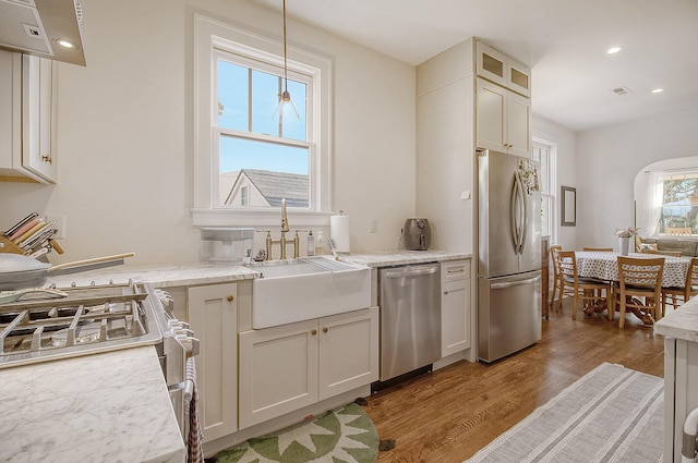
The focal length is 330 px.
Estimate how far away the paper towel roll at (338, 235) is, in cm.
265.4
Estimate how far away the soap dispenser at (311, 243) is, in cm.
261.7
